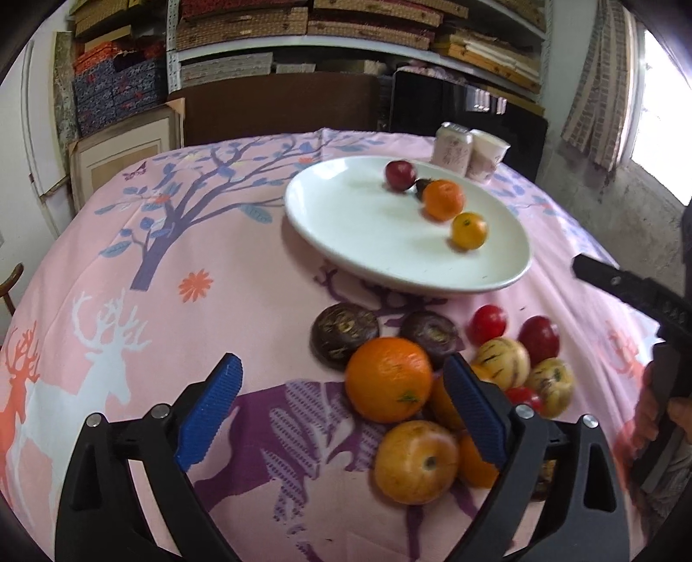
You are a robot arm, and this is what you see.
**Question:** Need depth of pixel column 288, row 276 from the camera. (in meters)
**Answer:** Roughly 0.207 m.

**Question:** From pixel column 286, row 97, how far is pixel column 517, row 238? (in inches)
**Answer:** It's about 40.4 in.

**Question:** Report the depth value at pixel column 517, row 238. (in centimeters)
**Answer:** 23.5 cm, roughly.

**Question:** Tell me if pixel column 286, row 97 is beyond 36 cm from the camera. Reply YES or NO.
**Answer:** YES

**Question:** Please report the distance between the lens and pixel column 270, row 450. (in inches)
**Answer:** It's 4.7 in away.

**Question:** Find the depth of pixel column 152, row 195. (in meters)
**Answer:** Depth: 0.302 m.

